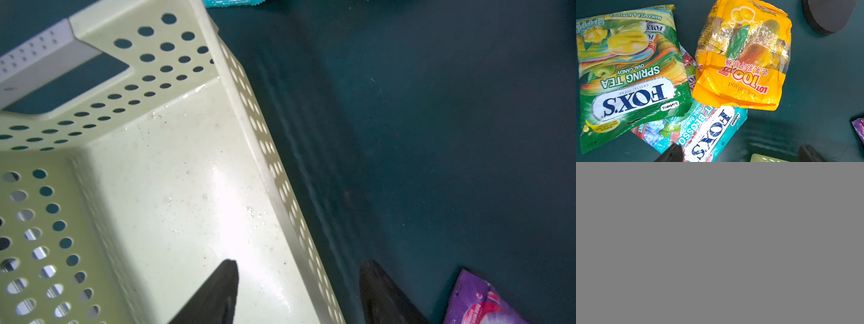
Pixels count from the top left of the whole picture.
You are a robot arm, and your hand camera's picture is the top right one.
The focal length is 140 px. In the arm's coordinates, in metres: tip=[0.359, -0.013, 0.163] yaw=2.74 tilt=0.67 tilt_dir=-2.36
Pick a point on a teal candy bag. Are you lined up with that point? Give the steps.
Teal candy bag: pixel (709, 136)
Where the gripper would land if it went straight down: (716, 120)
Offset right in the picture: about -0.009 m
Offset up in the picture: about -0.021 m
Picture right, in the arm's axes = (cos(yaw), sin(yaw)) = (cos(2.74), sin(2.74)) = (-0.920, 0.391)
Picture up, in the arm's axes = (-sin(yaw), cos(yaw)) = (-0.391, -0.920)
Move = offset right * picture right + offset up * picture up = -0.009 * (-0.920, 0.391) + (-0.021) * (-0.391, -0.920) = (0.016, 0.016) m
Target = tip + move = (0.359, -0.013) + (0.016, 0.016) = (0.375, 0.003) m
Length of the move = sqrt(0.016^2 + 0.016^2) = 0.023 m
Lined up (within 0.02 m)? 0.023 >= 0.02, so no
